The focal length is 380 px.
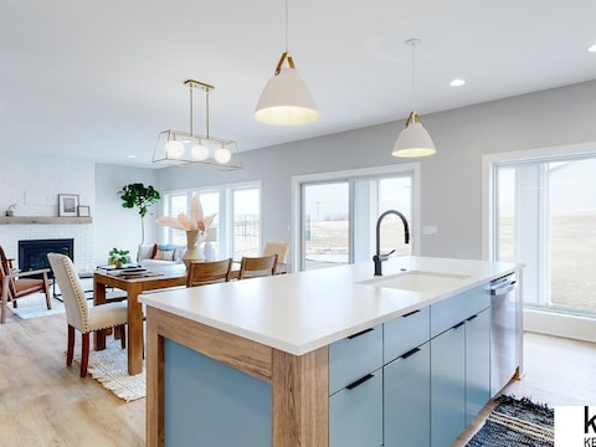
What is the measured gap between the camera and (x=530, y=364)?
10.3 feet

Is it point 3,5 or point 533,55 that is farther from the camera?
point 533,55

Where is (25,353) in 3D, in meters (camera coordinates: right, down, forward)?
(-2.49, 1.19, 3.63)

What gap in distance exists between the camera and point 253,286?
2065 mm

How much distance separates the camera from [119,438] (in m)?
2.19

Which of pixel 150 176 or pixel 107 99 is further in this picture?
pixel 150 176

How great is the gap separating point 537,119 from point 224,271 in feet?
11.8

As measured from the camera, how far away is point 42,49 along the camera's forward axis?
311 centimetres

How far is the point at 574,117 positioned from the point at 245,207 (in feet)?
18.4

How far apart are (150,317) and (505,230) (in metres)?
4.06

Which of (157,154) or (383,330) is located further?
(157,154)

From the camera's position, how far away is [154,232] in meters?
10.00

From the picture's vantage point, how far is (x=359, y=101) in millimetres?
4391

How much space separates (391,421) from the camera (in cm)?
143

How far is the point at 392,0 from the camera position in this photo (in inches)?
93.3

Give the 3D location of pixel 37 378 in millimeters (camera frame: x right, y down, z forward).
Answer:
(-2003, 1194, 3057)

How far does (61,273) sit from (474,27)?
143 inches

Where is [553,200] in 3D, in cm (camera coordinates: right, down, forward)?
(281, -25, 410)

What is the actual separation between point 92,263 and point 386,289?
8320 millimetres

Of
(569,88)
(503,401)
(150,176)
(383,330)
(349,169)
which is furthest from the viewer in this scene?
(150,176)

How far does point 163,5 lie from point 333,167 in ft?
12.5

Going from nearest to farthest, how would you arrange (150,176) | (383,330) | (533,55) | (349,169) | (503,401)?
(383,330)
(503,401)
(533,55)
(349,169)
(150,176)

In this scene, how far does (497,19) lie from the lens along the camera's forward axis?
8.46ft
